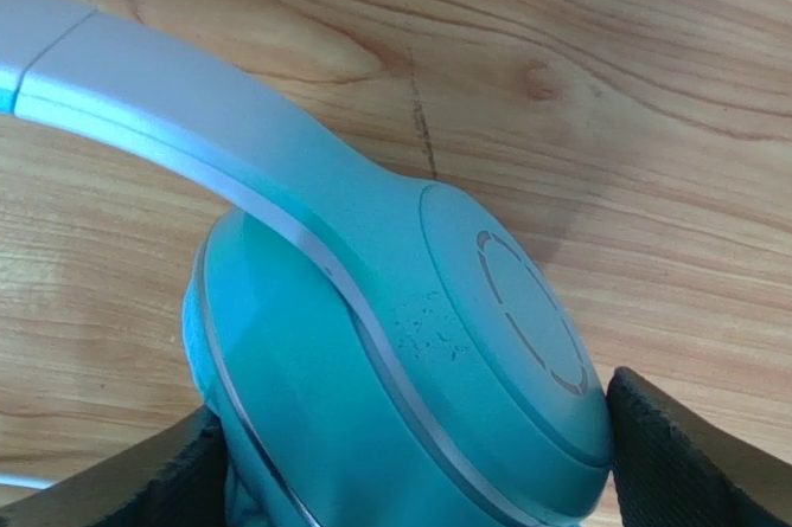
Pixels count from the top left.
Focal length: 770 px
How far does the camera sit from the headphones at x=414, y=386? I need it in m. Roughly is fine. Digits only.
0.10
